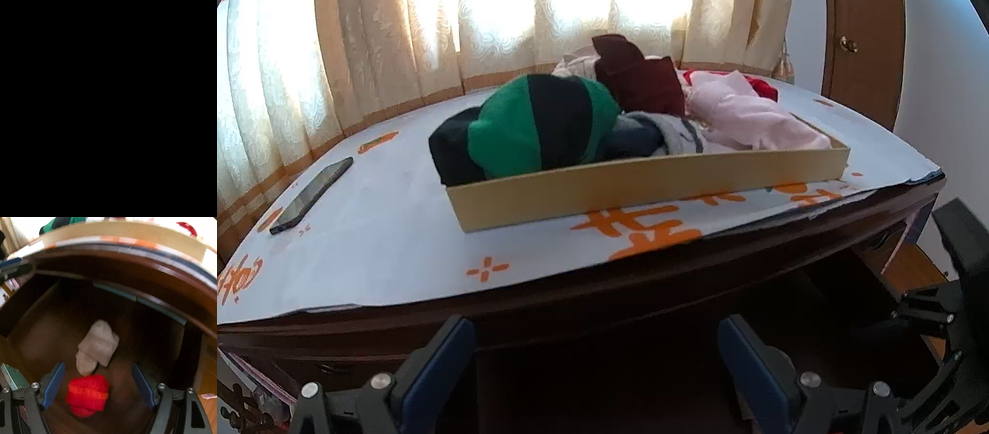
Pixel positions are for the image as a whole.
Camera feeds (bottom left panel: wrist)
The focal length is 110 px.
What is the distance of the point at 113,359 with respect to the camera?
0.178 meters

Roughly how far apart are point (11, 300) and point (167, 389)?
0.322 m

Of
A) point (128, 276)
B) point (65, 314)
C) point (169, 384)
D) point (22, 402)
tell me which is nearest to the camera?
point (22, 402)

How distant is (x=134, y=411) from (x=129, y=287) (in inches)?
6.95

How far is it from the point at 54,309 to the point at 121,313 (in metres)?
0.159

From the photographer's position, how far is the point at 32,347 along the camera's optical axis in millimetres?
186

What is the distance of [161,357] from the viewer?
6.89 inches

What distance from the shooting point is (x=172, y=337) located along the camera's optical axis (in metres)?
0.194

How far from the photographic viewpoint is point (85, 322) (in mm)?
219

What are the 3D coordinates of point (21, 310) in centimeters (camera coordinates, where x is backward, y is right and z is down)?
(-22.2, -22.8, -4.7)

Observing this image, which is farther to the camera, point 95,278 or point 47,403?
point 95,278

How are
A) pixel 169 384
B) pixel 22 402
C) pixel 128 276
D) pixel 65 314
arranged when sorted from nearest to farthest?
pixel 22 402 → pixel 128 276 → pixel 169 384 → pixel 65 314

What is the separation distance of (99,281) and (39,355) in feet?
0.573

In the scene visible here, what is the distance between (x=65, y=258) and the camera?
0.111 metres

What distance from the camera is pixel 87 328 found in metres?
0.210

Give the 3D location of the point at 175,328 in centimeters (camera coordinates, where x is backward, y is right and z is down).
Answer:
(-20.4, 14.2, 0.4)

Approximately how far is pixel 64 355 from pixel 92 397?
3.74 inches

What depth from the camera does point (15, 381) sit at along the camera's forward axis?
8.2cm

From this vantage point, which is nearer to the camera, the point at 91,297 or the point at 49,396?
the point at 49,396

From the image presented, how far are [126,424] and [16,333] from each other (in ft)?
1.009

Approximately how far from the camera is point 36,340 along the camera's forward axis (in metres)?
0.196

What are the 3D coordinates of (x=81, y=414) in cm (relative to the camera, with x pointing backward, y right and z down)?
(-10.9, -3.3, 12.0)

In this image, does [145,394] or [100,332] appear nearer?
[145,394]
